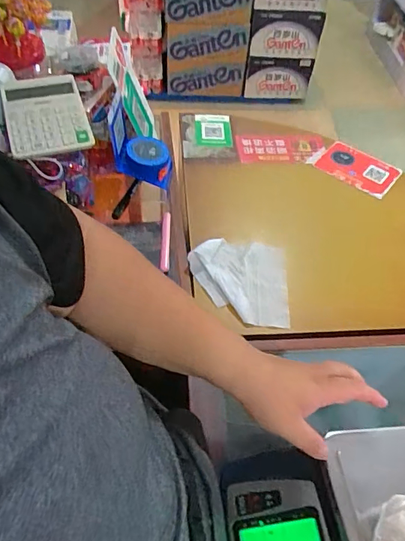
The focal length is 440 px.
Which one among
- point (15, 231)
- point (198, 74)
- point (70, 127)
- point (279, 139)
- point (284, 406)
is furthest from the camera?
point (198, 74)

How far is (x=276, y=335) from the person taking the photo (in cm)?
67.9

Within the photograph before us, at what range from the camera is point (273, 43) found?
225.6 centimetres

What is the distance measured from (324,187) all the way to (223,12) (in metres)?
1.51

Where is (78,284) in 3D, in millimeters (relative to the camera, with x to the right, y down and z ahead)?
(-101, 12, 358)

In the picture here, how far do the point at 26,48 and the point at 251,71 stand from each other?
70.31 inches

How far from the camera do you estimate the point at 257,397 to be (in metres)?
0.43

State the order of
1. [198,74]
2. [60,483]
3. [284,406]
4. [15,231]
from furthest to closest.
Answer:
1. [198,74]
2. [284,406]
3. [15,231]
4. [60,483]

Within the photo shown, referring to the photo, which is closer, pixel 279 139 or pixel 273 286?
pixel 273 286

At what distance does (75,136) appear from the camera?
0.69m

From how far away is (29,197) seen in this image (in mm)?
303

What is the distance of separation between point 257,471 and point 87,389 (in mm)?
304

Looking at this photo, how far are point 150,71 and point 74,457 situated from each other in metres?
2.40

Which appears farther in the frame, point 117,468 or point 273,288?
point 273,288

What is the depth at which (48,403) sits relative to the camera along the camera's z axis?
0.25m

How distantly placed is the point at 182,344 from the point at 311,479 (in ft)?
0.69

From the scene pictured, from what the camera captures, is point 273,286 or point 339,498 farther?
point 273,286

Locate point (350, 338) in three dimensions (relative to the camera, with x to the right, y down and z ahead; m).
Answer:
(0.228, 0.106, 0.680)

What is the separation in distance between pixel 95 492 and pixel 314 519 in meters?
0.29

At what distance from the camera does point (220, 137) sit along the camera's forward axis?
0.98 meters

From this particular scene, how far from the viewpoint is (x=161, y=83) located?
239.2 cm

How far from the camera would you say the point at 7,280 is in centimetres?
25.7

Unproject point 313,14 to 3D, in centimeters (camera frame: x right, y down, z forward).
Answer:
(52.9, -121.9, 212.6)
